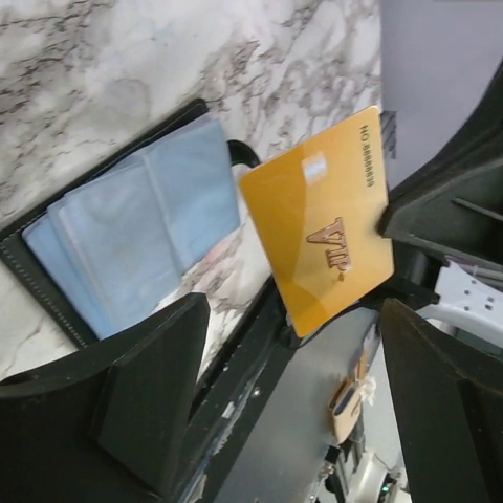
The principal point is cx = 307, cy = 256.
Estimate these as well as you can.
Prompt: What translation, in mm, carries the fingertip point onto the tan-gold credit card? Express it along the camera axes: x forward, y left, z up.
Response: (-5, -9, 39)

